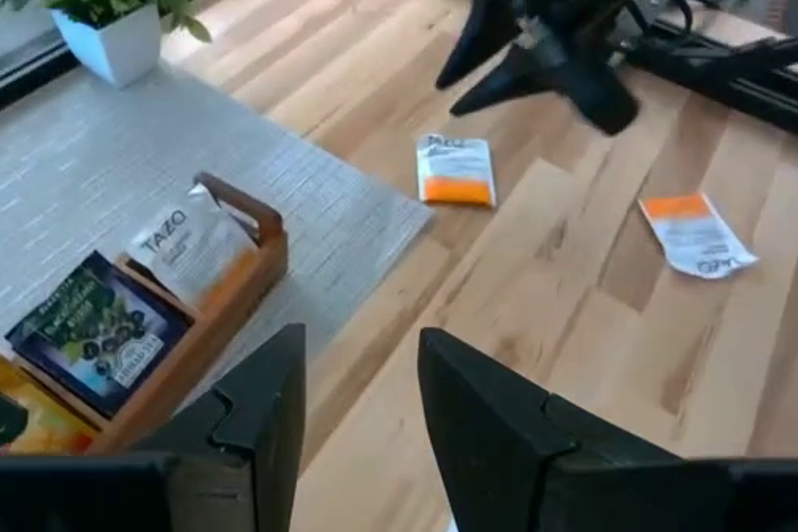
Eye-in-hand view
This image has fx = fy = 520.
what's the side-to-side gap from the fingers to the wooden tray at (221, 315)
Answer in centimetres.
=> Left 7.6 cm
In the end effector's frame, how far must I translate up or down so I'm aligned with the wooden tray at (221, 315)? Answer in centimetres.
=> Down 8.4 cm
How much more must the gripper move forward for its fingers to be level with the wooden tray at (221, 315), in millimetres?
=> Approximately 193 mm
